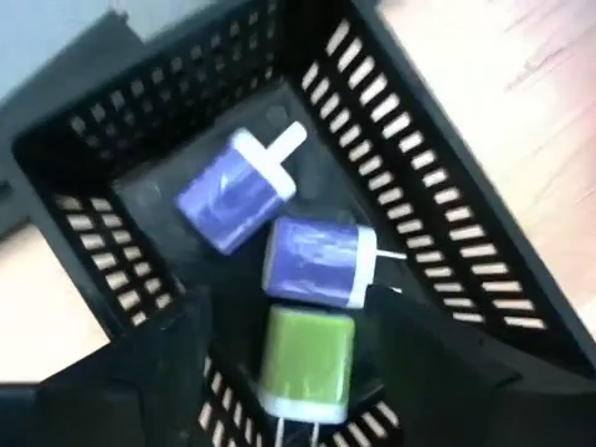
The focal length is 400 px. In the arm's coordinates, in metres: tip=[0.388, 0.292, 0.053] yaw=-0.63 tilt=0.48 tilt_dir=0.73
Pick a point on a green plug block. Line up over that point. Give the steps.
Green plug block: at (307, 360)
Going straight down, the gripper lands at: (273, 295)
Offset right in the image ≈ 0.010 m
Offset up in the image ≈ -0.019 m
Image right, in the arm's axes = (cos(yaw), sin(yaw)) = (cos(-0.63), sin(-0.63)) = (0.808, -0.589)
Image up, in the arm's axes = (-sin(yaw), cos(yaw)) = (0.589, 0.808)
Move = offset right · image right + offset up · image up = 0.010 · (0.808, -0.589) + (-0.019) · (0.589, 0.808) = (-0.003, -0.021) m
New position = tip + move = (0.388, 0.292) + (-0.003, -0.021) = (0.385, 0.271) m
Distance to move = √((-0.003)² + (-0.021)²) = 0.021 m
Lined up already (within 0.02 m)? 0.021 ≥ 0.02, so no
